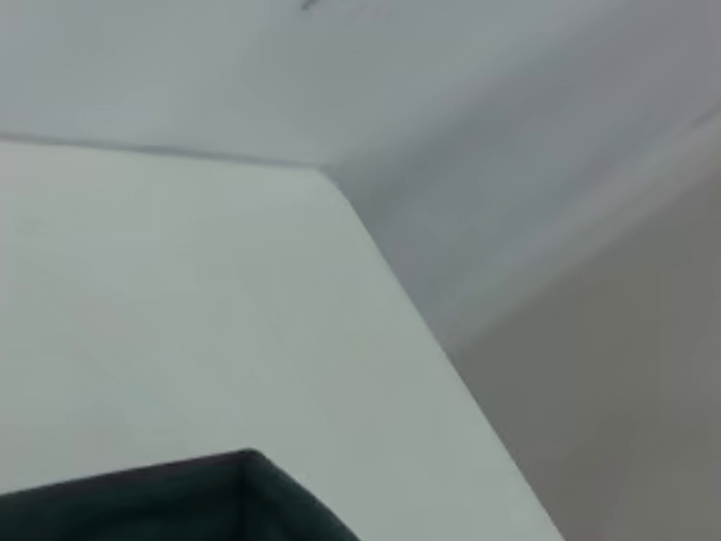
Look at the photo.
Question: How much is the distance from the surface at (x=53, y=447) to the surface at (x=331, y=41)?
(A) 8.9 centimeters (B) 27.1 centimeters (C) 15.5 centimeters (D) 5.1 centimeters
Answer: (B) 27.1 centimeters

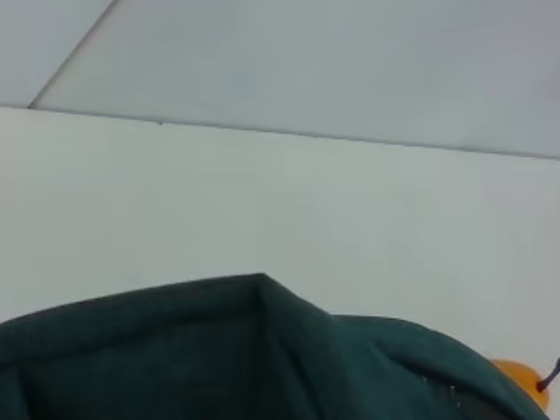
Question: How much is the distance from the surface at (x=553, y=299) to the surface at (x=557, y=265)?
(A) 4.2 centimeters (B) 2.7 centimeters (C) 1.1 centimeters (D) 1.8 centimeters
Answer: (A) 4.2 centimeters

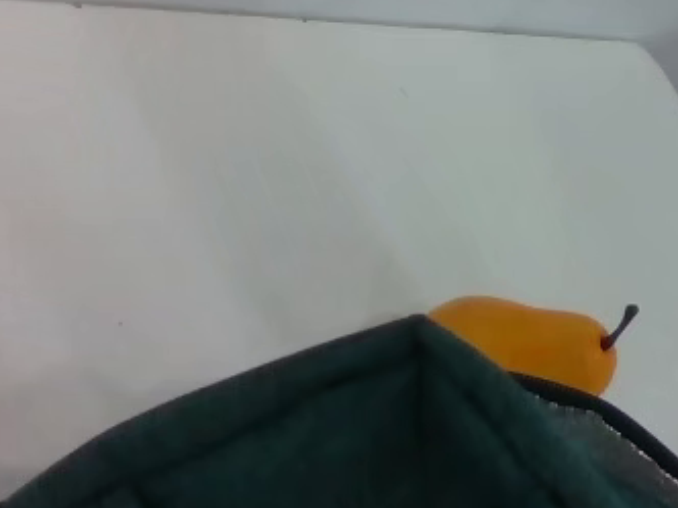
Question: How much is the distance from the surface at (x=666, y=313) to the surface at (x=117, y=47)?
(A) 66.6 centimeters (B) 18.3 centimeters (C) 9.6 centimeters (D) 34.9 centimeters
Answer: (D) 34.9 centimeters

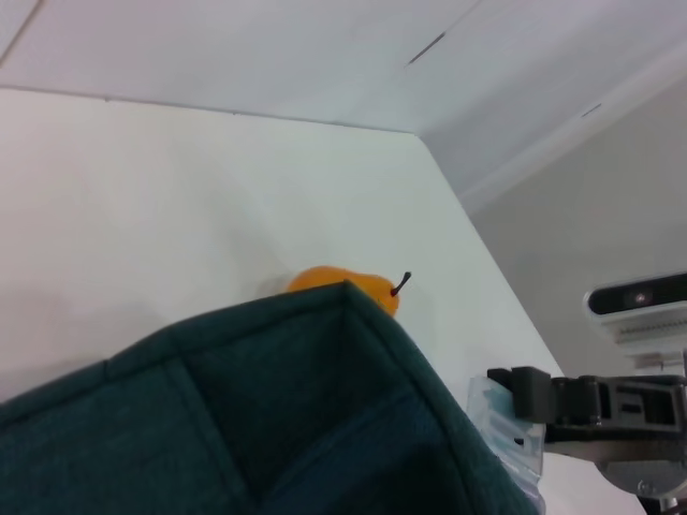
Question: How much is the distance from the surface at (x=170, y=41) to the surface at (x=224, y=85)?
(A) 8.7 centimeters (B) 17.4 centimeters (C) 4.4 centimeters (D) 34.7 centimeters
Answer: (A) 8.7 centimeters

